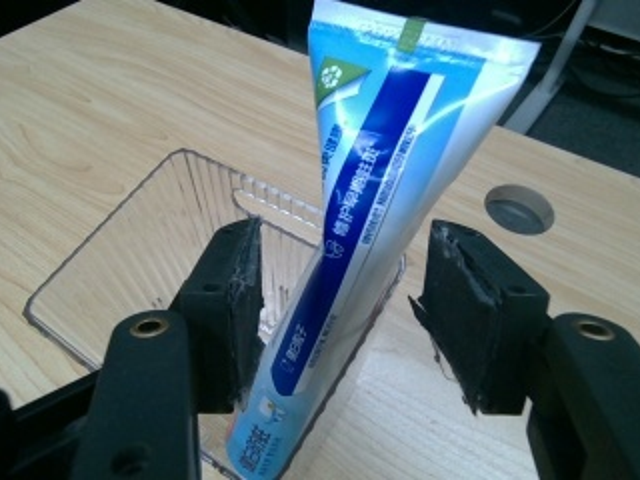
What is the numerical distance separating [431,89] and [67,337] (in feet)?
0.505

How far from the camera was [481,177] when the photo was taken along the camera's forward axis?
1.121ft

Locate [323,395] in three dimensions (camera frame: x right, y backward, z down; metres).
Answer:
(0.001, -0.119, 0.042)

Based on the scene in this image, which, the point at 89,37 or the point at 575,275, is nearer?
the point at 575,275

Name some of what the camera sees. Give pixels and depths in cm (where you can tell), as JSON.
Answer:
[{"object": "round grey cable grommet", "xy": [519, 209]}, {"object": "tube", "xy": [367, 219], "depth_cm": 9.1}, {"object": "container", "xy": [127, 261], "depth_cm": 18.2}]

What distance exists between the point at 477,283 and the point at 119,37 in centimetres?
51.3

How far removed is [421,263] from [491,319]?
0.725ft

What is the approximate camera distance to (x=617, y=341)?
0.215 ft

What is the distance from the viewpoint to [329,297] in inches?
3.90

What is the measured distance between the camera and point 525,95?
146.9 cm

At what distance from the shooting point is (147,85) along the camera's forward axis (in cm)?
41.3

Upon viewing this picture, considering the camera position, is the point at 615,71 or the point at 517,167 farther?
the point at 615,71

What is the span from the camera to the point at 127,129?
1.220 ft

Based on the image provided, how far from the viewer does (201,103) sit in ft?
1.297

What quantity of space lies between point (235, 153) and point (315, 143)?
0.067 m

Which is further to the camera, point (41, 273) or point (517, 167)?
point (517, 167)

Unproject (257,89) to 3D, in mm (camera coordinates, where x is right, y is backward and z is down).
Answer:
(-60, -410, -143)

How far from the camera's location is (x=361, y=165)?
0.293 ft
